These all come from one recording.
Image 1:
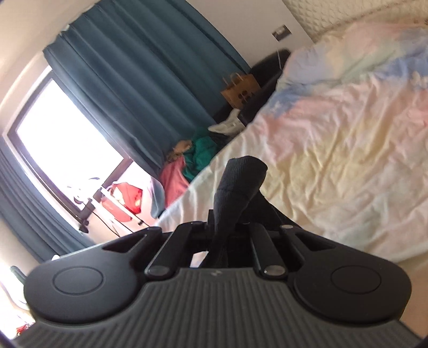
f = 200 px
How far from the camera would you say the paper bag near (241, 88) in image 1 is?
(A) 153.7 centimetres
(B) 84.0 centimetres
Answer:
(A) 153.7 centimetres
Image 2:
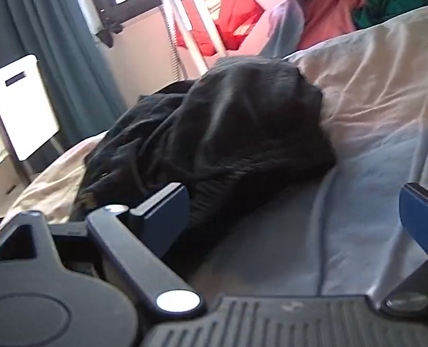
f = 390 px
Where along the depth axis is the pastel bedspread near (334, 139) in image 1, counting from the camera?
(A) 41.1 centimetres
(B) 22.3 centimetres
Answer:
(A) 41.1 centimetres
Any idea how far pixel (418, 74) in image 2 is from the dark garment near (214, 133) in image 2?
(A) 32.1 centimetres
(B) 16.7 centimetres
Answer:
(A) 32.1 centimetres
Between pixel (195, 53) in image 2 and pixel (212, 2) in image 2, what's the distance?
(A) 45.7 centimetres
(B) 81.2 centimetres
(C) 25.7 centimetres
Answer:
(C) 25.7 centimetres
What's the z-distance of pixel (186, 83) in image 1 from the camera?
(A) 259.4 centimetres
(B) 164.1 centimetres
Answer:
(B) 164.1 centimetres
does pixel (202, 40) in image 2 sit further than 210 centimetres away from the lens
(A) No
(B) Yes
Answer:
(A) No
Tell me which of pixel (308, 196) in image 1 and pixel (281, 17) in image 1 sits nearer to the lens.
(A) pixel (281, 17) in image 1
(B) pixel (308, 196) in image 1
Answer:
(B) pixel (308, 196) in image 1
